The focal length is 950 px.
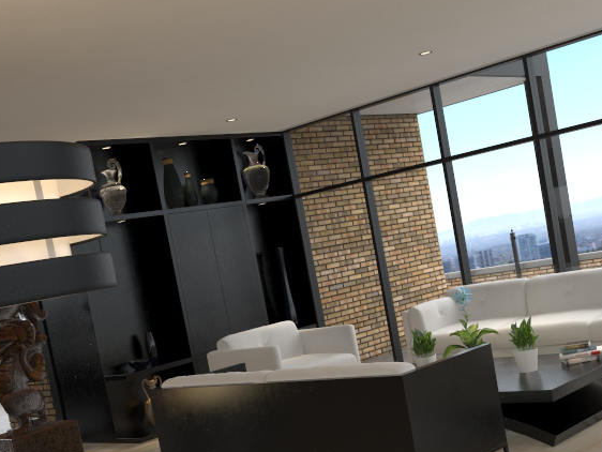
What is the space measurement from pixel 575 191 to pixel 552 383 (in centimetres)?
287

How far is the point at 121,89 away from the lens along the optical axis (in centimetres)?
664

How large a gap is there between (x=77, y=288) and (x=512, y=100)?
733cm

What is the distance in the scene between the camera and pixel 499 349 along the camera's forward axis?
25.3 feet

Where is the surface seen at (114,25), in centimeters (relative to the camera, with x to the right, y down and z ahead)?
(-96, -102, 502)

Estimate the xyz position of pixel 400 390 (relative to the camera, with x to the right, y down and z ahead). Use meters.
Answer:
(0.48, 0.80, 4.53)

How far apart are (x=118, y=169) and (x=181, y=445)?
3.82 m

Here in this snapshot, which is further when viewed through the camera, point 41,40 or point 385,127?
point 385,127

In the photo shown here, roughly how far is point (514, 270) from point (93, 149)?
157 inches

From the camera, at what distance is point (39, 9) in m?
4.52

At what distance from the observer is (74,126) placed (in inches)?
304

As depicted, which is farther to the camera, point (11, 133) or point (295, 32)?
point (11, 133)

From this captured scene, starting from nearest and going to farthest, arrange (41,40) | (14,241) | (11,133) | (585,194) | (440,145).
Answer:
1. (14,241)
2. (41,40)
3. (11,133)
4. (585,194)
5. (440,145)

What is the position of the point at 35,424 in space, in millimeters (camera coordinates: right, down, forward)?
(-2426, 1812, 8517)

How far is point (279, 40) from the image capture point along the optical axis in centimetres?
606

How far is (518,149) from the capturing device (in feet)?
27.8

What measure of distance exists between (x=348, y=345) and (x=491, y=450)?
3100 mm

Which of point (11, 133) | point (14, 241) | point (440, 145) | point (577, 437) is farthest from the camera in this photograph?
point (440, 145)

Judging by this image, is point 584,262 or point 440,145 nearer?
point 584,262

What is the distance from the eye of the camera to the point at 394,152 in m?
9.41

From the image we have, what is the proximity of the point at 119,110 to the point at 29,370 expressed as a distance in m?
2.58

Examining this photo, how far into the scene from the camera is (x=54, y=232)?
1.59 meters

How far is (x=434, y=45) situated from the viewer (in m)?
7.17
